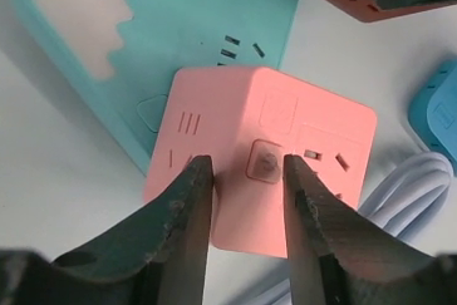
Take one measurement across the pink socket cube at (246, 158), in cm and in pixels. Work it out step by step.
True size ≈ 7.9 cm
Edges: (158, 134), (359, 190)
Size in pixels = sqrt((359 - 158)^2 + (190 - 134)^2) = 209 px
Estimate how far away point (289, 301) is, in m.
0.24
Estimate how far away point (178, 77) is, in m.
0.20
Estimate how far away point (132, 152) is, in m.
0.20
